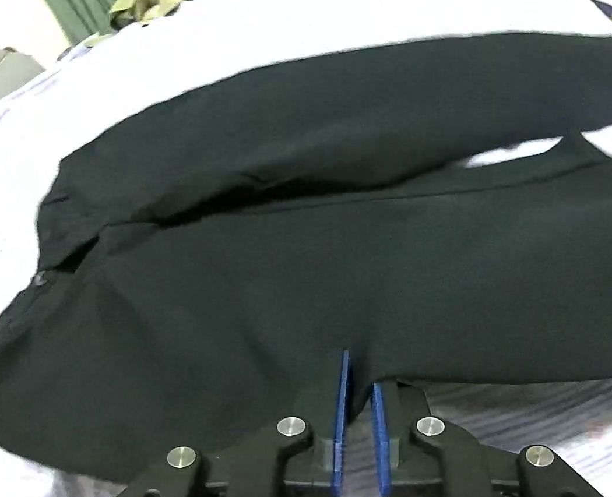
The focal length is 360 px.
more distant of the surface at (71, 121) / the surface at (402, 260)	The surface at (71, 121).
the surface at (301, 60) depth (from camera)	41.9 centimetres.
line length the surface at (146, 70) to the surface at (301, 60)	37.1 centimetres.
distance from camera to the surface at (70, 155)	47.8 centimetres.
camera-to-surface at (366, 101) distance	34.6 centimetres.
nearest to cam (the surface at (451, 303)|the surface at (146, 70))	The surface at (451, 303).
